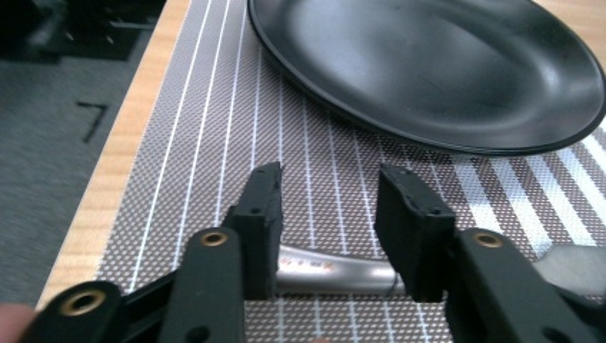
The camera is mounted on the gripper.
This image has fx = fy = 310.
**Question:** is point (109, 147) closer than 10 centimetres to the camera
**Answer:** no

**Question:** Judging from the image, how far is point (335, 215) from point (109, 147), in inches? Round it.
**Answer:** 4 inches

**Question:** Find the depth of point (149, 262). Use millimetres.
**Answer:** 112 millimetres

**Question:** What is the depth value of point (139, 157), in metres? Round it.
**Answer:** 0.14 metres

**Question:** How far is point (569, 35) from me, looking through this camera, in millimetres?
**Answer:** 202 millimetres

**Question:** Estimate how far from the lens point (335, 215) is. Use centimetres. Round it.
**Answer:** 13 centimetres

